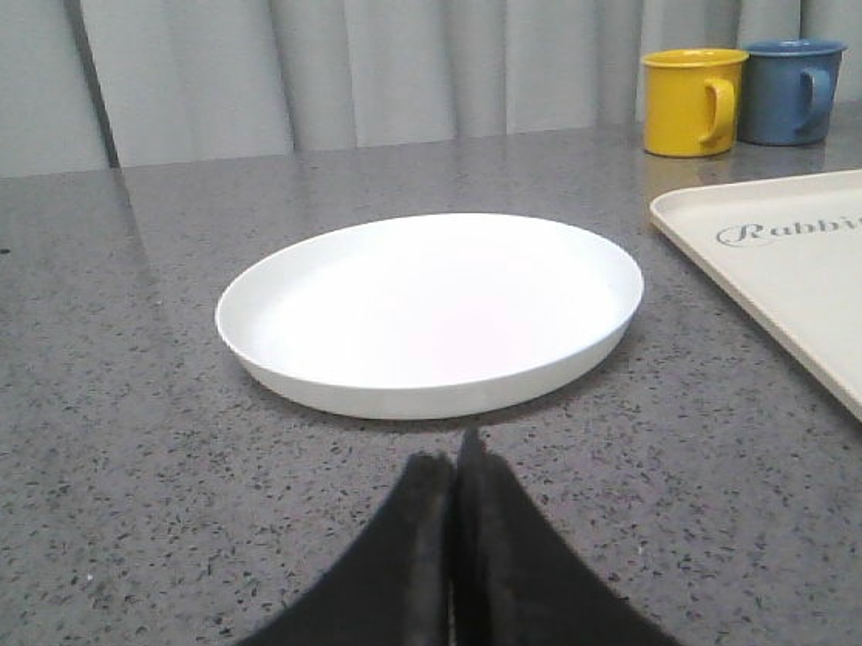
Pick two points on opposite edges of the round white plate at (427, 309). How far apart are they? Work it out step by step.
Actual size ~ 16.9 cm
Edge pixels: (217, 335), (639, 300)
Size in the image = sqrt((639 - 217)**2 + (335 - 300)**2) = 423 px
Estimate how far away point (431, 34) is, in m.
0.643
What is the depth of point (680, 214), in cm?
44.8
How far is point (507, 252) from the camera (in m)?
0.404
